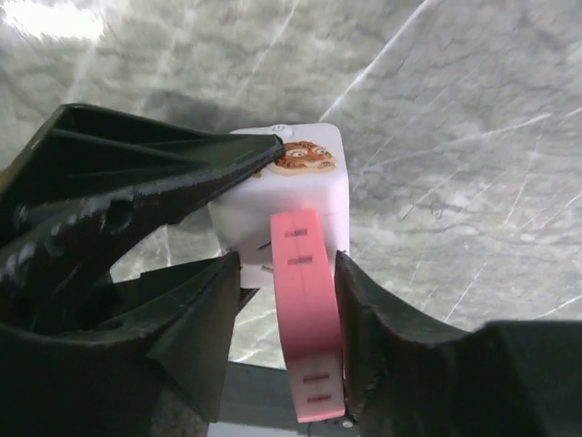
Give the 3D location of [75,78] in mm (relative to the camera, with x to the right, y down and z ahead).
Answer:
(-104, -64, 165)

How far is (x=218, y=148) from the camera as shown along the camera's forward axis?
13.9cm

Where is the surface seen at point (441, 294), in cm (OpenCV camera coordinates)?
(10.3, 5.5, 25.4)

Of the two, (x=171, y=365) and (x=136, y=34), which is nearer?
(x=171, y=365)

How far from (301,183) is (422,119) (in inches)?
3.17

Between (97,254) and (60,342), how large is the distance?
0.154 ft

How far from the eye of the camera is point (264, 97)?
169mm

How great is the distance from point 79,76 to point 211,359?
14.4 cm

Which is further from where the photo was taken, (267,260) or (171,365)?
(267,260)

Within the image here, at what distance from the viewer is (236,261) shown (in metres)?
0.14

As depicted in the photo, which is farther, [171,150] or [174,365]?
[171,150]

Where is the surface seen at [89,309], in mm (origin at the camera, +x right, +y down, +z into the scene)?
(-81, 36, 139)

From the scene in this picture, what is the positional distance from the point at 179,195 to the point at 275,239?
0.04 meters

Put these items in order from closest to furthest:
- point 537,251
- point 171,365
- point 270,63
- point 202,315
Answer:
point 171,365 → point 202,315 → point 270,63 → point 537,251

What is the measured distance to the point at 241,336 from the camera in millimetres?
291

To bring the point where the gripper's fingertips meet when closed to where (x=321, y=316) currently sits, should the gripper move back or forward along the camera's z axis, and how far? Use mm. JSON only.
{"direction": "back", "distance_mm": 43}

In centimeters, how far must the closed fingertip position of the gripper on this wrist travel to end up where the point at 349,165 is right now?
7.0

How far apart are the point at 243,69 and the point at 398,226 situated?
12.5cm

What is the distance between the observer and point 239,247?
15.0cm

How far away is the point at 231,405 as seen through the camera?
1.206 ft

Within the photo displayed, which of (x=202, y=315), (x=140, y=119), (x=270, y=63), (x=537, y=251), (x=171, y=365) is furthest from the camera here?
(x=537, y=251)

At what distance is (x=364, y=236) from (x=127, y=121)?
145mm

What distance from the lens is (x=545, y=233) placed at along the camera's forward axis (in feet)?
0.71

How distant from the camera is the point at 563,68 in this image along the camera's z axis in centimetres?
15.8

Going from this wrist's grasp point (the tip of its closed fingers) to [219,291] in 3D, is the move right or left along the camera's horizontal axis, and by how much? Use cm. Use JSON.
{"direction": "left", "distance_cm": 2.0}

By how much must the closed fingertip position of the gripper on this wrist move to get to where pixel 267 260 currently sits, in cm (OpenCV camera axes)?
(-0.8, 0.1, 0.5)

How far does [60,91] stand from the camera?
6.66 inches
